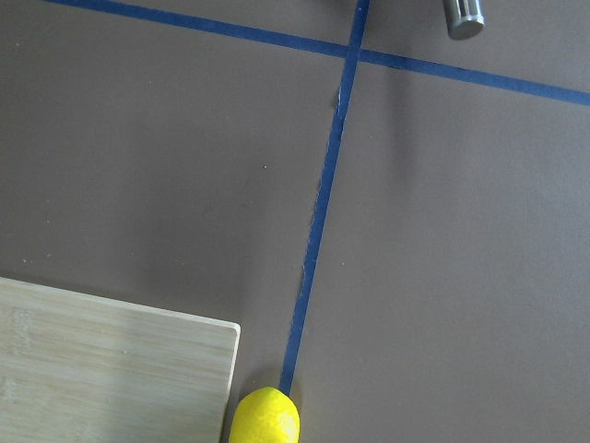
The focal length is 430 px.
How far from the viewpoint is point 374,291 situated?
13.82 inches

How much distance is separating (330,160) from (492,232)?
5.72 inches

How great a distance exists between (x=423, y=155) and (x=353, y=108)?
0.227 feet

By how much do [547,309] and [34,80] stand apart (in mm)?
466

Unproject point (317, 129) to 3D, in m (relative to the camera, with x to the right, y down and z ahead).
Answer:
(0.018, -0.075, 0.351)

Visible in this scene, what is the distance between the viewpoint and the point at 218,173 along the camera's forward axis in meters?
0.354

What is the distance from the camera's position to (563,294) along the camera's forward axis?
0.348 meters

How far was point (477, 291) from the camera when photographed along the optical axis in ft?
1.147

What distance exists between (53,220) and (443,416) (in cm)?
36.2

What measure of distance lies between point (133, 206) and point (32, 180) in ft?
0.289

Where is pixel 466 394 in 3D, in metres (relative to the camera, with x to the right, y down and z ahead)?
(0.139, 0.143, 0.350)

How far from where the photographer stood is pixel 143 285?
0.355 meters

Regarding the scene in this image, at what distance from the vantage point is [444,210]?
0.350 m

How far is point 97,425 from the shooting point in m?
0.345

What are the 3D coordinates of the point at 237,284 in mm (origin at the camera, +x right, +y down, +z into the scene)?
(-49, 54, 353)

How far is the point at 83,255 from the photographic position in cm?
35.6

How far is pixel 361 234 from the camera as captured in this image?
0.351m

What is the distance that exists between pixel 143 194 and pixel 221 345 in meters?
0.140
